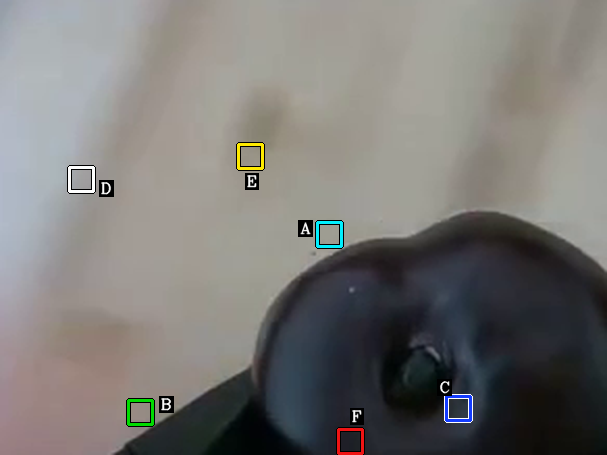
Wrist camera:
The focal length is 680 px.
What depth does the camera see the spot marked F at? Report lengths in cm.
~8.0 cm
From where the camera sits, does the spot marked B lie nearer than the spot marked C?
No
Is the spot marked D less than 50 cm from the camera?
Yes
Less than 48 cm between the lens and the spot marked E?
Yes
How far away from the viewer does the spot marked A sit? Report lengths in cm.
~18.8 cm
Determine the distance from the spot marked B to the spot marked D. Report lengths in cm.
~7.2 cm
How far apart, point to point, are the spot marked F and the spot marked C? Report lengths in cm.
~1.4 cm
